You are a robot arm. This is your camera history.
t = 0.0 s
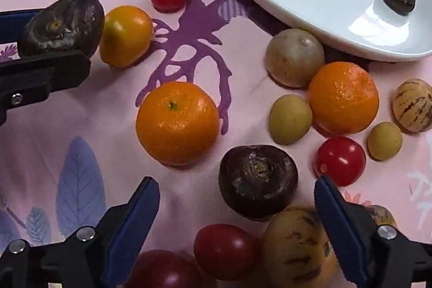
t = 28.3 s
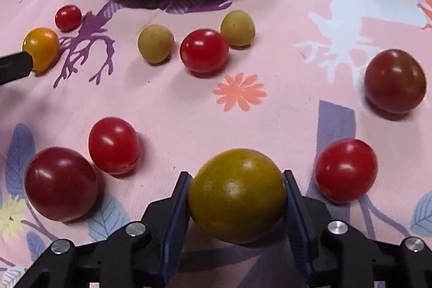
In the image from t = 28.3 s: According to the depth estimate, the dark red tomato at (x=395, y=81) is 0.130 m from the camera.
